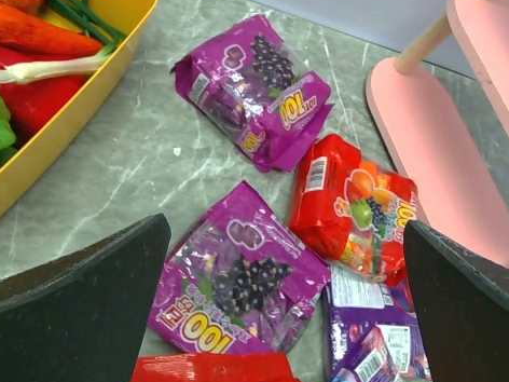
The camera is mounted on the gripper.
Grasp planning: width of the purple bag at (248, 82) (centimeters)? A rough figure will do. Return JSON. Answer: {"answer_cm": 16}
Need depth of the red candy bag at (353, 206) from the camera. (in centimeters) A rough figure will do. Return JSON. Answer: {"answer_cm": 48}
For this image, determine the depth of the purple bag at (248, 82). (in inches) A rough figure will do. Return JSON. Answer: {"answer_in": 18}
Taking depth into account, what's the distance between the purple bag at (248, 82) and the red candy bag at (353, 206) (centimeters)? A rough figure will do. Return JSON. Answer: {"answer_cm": 18}
